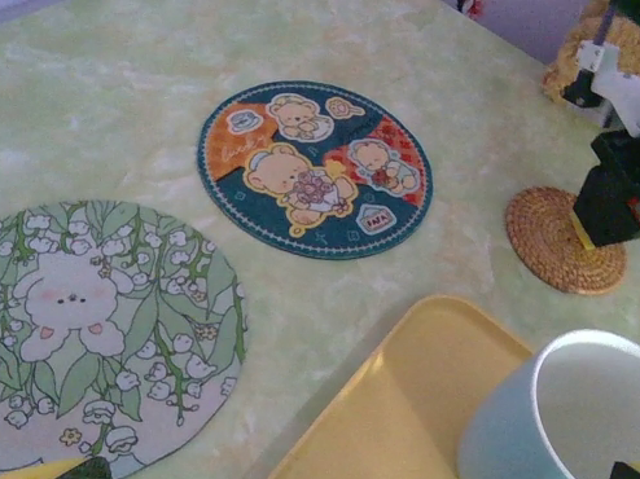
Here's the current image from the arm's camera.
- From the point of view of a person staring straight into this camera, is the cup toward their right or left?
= left
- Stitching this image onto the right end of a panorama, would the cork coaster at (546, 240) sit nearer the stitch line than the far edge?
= no
